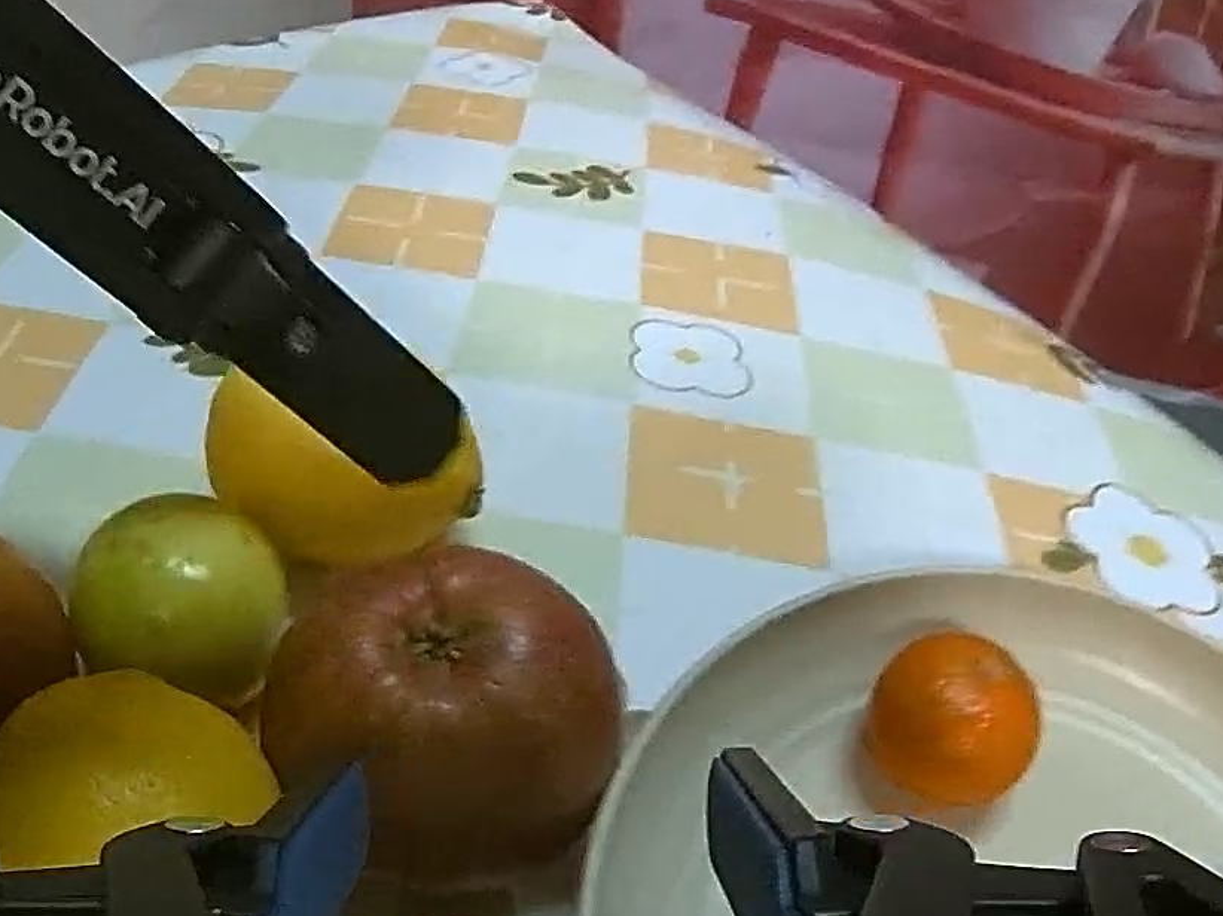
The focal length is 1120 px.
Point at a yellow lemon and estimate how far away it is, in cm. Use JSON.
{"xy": [278, 470], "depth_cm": 23.5}
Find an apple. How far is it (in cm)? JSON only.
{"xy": [180, 591], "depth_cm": 20.5}
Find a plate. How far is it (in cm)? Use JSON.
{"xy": [1164, 738], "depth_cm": 23.3}
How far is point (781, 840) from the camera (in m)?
0.11
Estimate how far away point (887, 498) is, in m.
0.31
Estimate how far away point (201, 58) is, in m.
0.50
